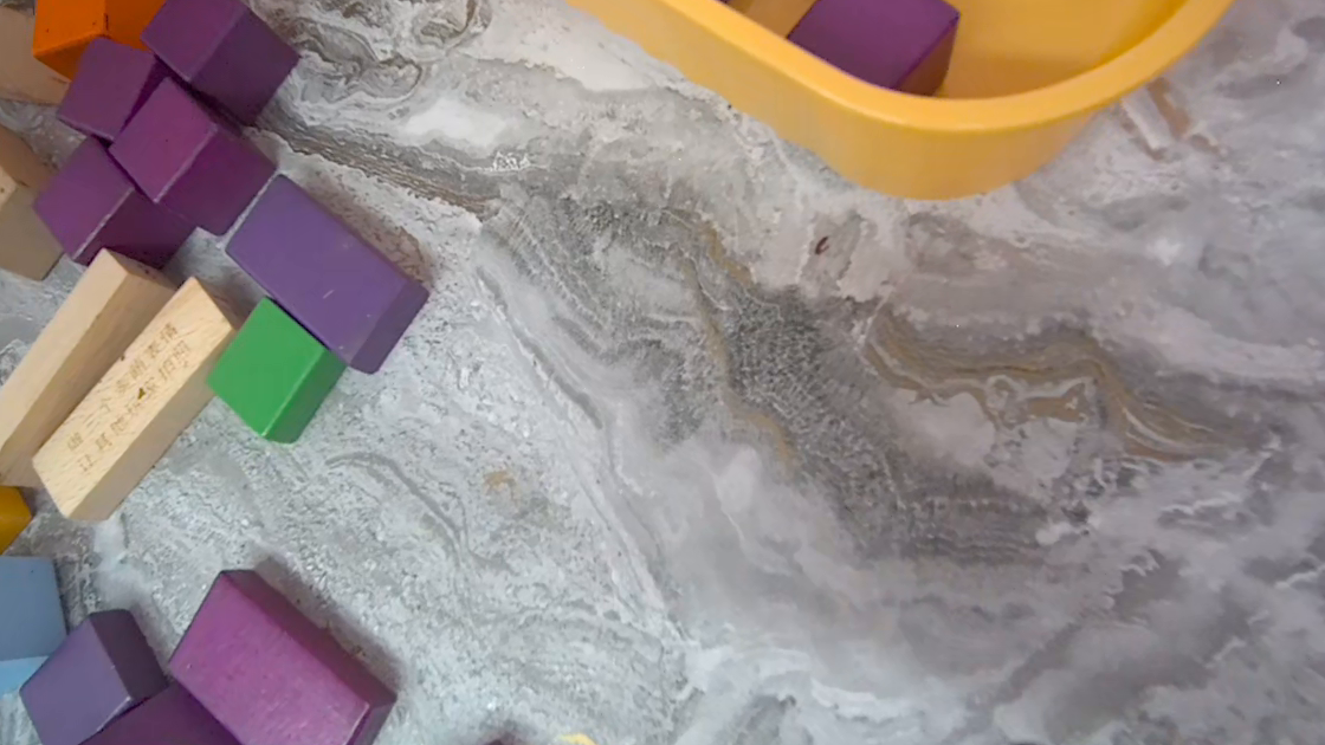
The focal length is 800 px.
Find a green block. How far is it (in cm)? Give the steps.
Location: (277, 368)
Endpoints: (229, 340), (318, 407)
Size in the image = √((318 − 229)² + (407 − 340)²) = 111 px
Physical size ≈ 3.3 cm
Depth = focal length × physical size / size in the image = 800 × 3.3 / 111 = 23.8 cm
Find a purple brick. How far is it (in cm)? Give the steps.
Location: (293, 245)
Endpoints: (292, 316), (356, 235)
Size in the image = √((356 − 292)² + (316 − 235)²) = 103 px
Physical size ≈ 2.9 cm
Depth = focal length × physical size / size in the image = 800 × 2.9 / 103 = 22.5 cm
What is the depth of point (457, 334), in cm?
23.8
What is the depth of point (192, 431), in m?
0.255
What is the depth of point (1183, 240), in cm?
19.1
